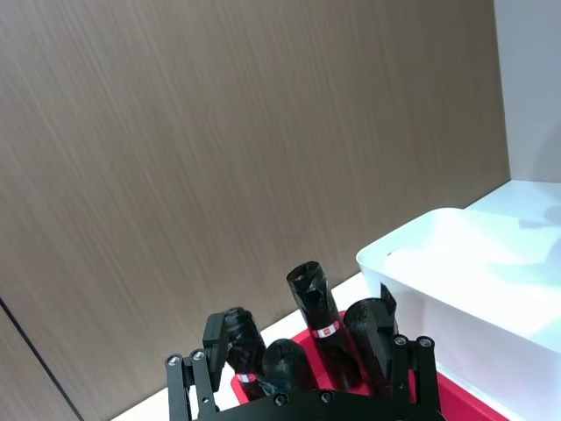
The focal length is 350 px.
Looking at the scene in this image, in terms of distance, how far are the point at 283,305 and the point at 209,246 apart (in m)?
0.18

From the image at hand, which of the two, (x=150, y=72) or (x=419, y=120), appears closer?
(x=150, y=72)

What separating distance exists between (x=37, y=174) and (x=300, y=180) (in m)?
0.38

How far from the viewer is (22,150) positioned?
418 millimetres

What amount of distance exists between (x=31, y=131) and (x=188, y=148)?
191 mm

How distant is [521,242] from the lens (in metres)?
0.46

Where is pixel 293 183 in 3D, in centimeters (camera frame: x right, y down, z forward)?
(2.0, -3.7, 58.8)

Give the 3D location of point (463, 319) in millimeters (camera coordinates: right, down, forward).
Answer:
(181, 113, 341)

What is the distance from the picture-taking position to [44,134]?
1.396 feet

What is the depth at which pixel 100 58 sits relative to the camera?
44.2 centimetres

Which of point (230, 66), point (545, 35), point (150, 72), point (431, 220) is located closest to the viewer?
point (150, 72)

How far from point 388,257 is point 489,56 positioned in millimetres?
558

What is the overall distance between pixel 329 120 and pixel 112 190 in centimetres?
36.3

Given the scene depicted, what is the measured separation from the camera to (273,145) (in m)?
0.56

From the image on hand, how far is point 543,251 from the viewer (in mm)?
441

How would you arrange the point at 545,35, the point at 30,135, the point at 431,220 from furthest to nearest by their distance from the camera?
the point at 545,35
the point at 431,220
the point at 30,135

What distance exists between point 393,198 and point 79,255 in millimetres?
552

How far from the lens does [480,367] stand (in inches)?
13.83

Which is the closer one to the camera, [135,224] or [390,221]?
[135,224]

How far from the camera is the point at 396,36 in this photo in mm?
639

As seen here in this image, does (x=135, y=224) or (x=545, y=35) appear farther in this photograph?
(x=545, y=35)

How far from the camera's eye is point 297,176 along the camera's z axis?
1.933ft

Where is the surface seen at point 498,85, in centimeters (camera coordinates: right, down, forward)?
(50.0, -27.7, 78.9)
